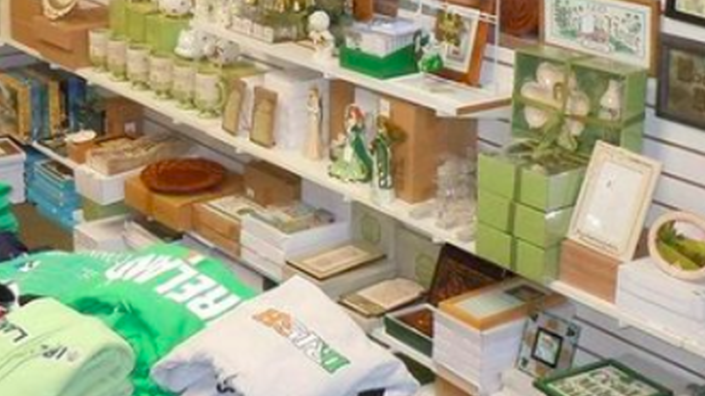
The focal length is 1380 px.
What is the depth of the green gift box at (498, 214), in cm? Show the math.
Endpoints: (496, 194), (496, 230)
Actual span ≈ 10.4 cm
Span in the image = 230 - 194 = 36 px
Depth = focal length × actual span / span in the image = 1380 × 10.4 / 36 = 398.7 cm
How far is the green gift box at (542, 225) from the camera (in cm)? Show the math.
Endpoints: (512, 224), (568, 224)
Actual span ≈ 15.8 cm
Span in the image = 568 - 512 = 56 px
Depth = focal length × actual span / span in the image = 1380 × 15.8 / 56 = 389.4 cm
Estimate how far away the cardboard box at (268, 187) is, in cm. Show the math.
Endpoints: (242, 182), (301, 182)
Actual span ≈ 22.0 cm
Span in the image = 301 - 242 = 59 px
Depth = focal length × actual span / span in the image = 1380 × 22.0 / 59 = 514.6 cm
